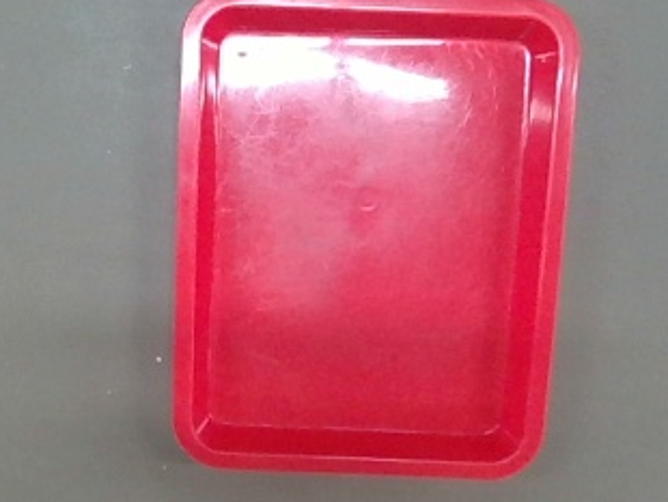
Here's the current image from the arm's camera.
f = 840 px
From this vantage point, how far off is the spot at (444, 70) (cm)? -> 59.7cm
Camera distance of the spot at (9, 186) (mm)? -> 586mm
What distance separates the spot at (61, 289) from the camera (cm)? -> 59.7cm
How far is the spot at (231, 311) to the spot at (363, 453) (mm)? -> 140mm
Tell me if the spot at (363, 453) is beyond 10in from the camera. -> yes
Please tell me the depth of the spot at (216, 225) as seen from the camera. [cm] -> 59.9cm
